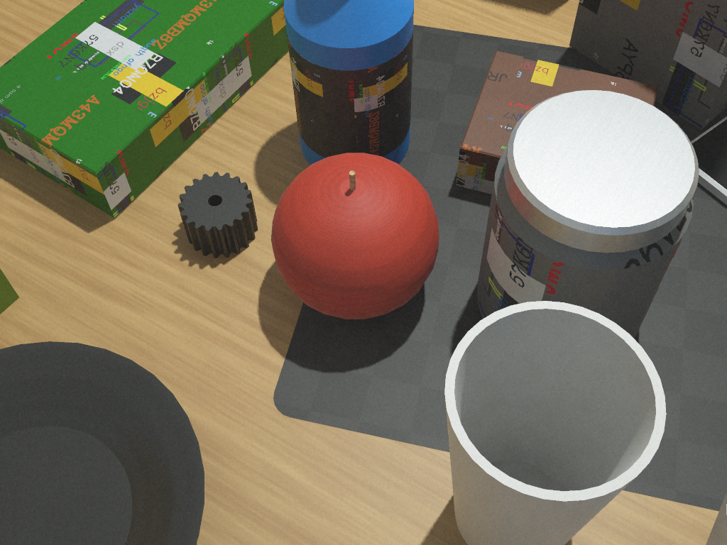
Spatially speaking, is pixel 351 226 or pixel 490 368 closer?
pixel 490 368

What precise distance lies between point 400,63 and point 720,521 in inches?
9.28

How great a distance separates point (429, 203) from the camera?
0.394 m

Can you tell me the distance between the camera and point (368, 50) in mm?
392

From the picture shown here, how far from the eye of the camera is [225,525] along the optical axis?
370 mm

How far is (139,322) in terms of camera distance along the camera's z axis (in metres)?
0.424

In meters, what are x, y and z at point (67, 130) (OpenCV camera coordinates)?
(-0.146, -0.070, 0.442)

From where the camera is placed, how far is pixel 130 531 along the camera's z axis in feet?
1.197

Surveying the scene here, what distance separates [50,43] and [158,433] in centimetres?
22.9

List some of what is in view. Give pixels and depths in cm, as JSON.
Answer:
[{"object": "jar", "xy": [588, 206], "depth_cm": 32.1}]

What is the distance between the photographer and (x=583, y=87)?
1.503 feet

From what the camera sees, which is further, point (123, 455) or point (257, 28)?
point (257, 28)

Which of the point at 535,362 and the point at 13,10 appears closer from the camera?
the point at 535,362

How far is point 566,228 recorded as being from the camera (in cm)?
32.1

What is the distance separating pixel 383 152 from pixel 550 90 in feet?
0.301

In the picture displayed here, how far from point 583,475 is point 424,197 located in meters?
0.133

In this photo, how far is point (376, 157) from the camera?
0.393 meters

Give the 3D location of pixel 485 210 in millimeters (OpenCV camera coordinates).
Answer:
(62, -32, 455)
